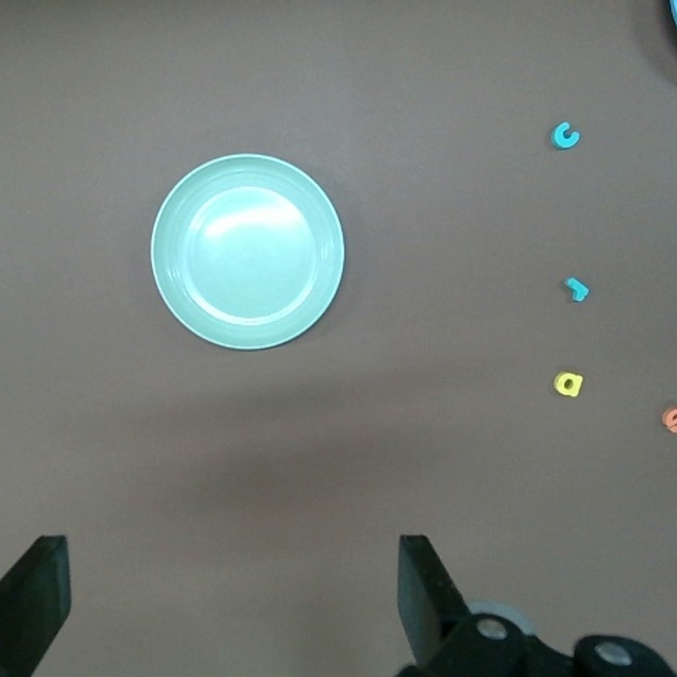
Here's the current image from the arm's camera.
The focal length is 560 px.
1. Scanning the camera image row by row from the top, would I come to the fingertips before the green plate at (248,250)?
No.
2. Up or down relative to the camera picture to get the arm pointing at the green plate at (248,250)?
Up.
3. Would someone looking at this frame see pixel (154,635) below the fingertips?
Yes.
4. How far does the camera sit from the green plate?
Approx. 0.585 meters.
